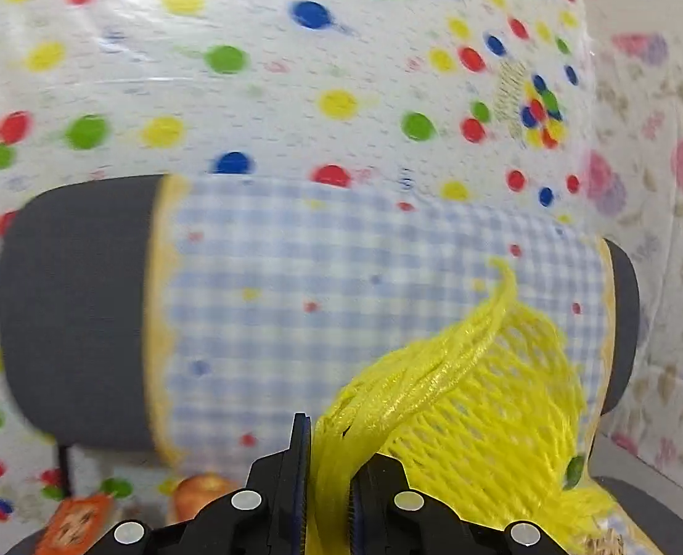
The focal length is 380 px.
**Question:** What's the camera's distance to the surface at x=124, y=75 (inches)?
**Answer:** 13.7in

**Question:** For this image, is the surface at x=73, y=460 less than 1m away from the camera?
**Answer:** yes

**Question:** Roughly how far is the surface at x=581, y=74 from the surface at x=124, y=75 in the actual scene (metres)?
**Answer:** 0.865m

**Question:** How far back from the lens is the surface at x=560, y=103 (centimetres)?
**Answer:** 62.6cm

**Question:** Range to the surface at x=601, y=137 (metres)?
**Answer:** 0.658m

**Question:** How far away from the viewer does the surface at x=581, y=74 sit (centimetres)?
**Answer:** 64.0cm

